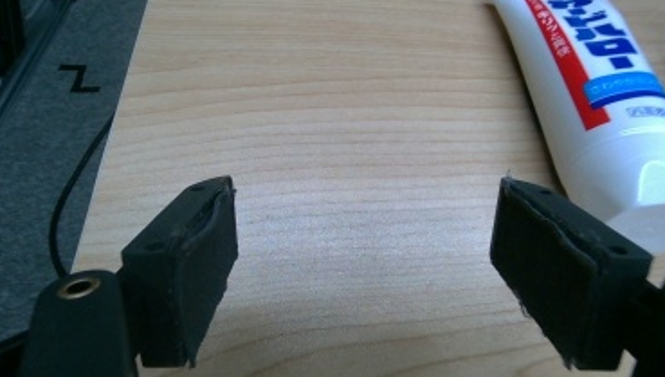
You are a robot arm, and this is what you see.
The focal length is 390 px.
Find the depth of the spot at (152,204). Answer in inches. The camera is 5 in from the spot at (152,204).
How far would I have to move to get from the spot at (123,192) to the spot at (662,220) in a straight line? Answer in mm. Close to 178 mm.
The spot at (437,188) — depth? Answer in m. Roughly 0.15 m.
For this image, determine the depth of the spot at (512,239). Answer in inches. 4 in.
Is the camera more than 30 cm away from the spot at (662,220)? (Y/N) N
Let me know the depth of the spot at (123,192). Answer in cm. I'd estimate 14 cm.
